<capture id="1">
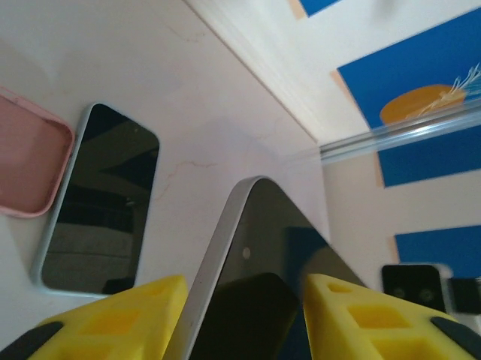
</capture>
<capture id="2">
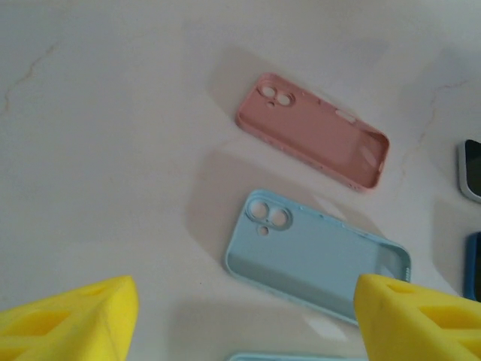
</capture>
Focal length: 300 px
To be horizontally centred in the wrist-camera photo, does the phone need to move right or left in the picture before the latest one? Right.
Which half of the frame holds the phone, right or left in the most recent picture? Right.
